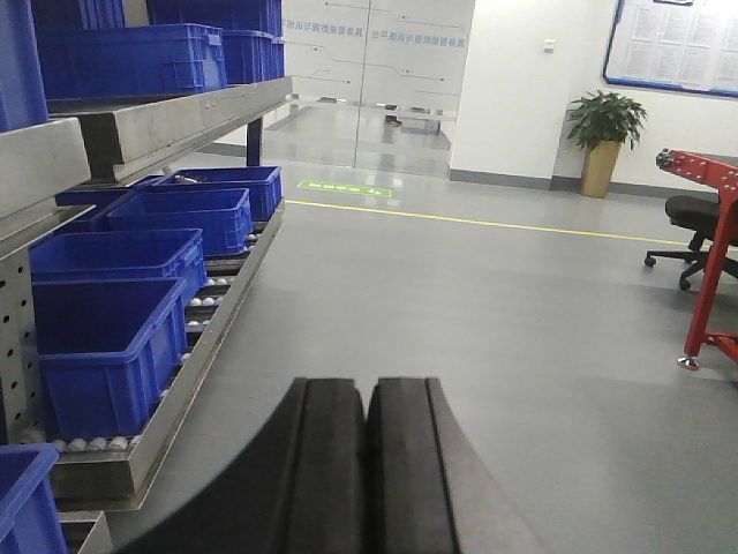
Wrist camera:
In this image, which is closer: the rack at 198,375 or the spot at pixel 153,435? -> Pretty sure it's the spot at pixel 153,435.
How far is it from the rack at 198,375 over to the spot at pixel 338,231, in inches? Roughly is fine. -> Somewhere around 90 in.
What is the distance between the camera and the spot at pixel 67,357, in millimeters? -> Approximately 939 mm.
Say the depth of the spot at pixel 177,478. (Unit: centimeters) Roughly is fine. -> 141 cm or so.
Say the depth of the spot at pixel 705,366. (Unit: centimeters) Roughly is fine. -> Maybe 227 cm.
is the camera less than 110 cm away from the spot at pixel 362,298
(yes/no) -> No
